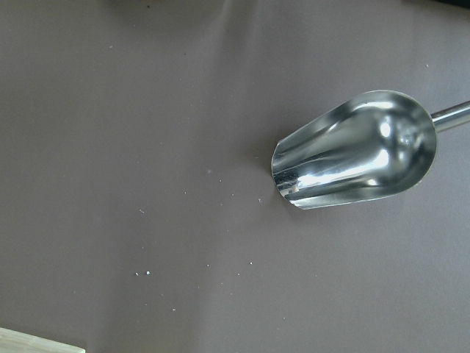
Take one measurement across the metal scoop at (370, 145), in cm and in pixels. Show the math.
Actual size ≈ 15.6 cm
Edges: (272, 161), (436, 135)
Apparent size = √((436 − 272)² + (161 − 135)²) = 166 px
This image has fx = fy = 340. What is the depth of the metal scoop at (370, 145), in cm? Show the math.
Distance from the camera = focal length × actual size / apparent size = 340 × 15.6 / 166 = 32.0 cm
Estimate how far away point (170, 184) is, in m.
0.343
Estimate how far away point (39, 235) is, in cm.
33.8
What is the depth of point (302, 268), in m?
0.336
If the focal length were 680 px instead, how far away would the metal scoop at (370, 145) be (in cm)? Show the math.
Distance from the camera = focal length × actual size / apparent size = 680 × 15.6 / 166 = 63.9 cm
